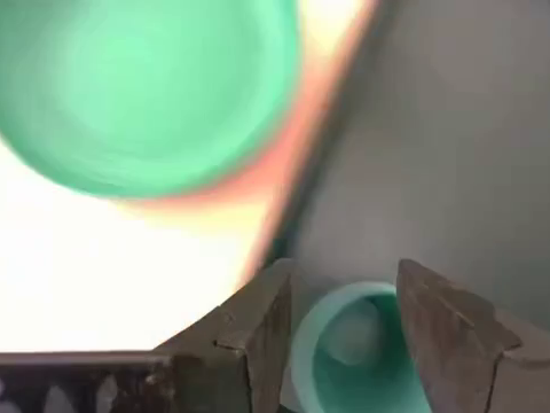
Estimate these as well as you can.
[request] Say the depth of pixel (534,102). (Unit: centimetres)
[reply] Approximately 33.5 centimetres.
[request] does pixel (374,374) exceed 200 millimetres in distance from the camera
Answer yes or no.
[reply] Yes.
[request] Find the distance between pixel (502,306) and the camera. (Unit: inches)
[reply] Approximately 11.8 inches.
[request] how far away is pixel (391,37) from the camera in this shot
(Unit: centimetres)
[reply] Approximately 35.3 centimetres.
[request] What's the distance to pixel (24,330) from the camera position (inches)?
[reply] Approximately 12.7 inches.
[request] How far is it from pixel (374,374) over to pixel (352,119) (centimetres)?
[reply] Approximately 21.9 centimetres.
